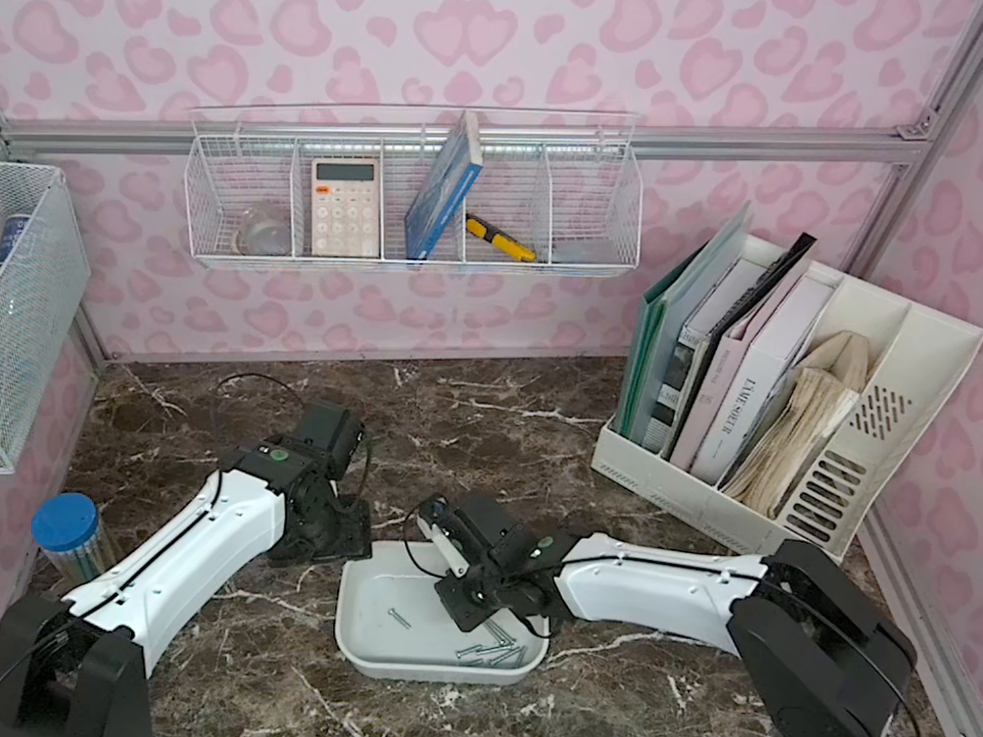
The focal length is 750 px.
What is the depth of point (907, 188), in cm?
100.7
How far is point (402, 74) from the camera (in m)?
0.93
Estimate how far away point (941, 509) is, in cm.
99.3
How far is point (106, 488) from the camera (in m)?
1.08
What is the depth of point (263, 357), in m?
1.25
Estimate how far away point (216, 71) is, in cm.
92.4
